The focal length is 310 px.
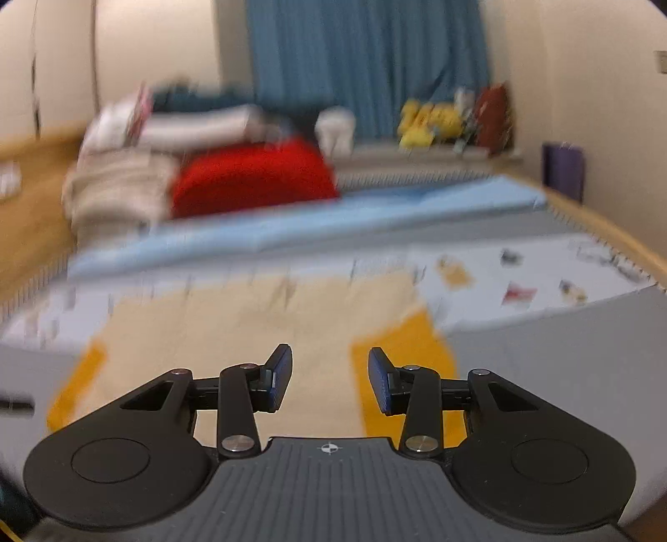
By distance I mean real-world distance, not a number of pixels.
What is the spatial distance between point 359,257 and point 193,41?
1436 millimetres

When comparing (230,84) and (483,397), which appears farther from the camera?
(230,84)

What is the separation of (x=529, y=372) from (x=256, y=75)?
2202 millimetres

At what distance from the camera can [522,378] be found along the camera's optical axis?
332 mm

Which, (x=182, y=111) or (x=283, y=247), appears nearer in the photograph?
(x=283, y=247)

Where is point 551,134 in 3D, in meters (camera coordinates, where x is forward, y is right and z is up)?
(1.142, 1.110, 0.735)

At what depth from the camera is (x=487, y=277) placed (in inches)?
21.86

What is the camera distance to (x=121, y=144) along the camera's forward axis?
3.049ft

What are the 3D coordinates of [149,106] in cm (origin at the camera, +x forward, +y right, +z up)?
(97.5, -74.1, 71.4)

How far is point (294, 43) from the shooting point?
1628mm

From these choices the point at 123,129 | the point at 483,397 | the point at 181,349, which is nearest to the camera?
the point at 483,397

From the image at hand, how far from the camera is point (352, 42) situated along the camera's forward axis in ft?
5.283

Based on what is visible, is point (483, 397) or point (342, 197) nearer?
point (483, 397)

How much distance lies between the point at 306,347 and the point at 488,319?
11.33 inches

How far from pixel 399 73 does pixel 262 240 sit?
1642 mm

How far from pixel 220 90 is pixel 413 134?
2.870 ft

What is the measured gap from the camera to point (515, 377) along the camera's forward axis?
0.336m

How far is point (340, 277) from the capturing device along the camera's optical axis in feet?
2.022

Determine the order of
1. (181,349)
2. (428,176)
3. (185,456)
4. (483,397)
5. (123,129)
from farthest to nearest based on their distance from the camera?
(428,176)
(123,129)
(181,349)
(483,397)
(185,456)

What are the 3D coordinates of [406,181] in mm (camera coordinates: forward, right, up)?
(1272, 329, 431)

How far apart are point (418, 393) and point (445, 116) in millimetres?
1574

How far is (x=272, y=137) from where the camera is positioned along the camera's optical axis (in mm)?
1010

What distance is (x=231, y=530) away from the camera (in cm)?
3.4
